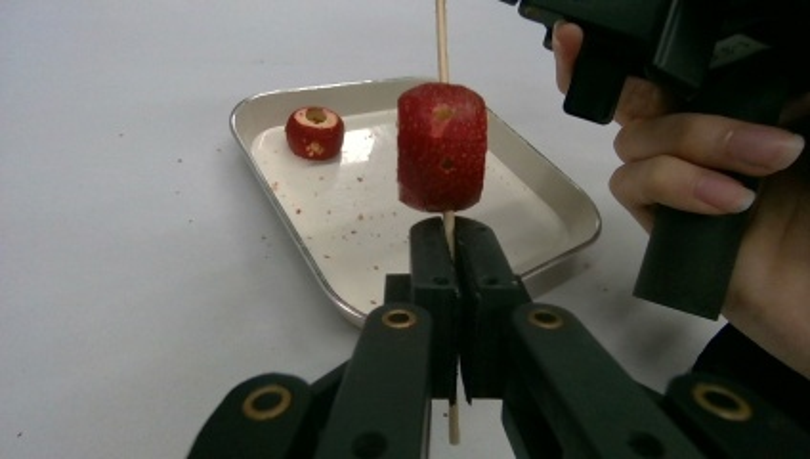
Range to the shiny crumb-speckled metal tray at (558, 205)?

22.7cm

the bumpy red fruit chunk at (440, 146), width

1.8cm

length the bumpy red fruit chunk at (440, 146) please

2.6cm

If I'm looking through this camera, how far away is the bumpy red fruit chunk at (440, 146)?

7.9cm

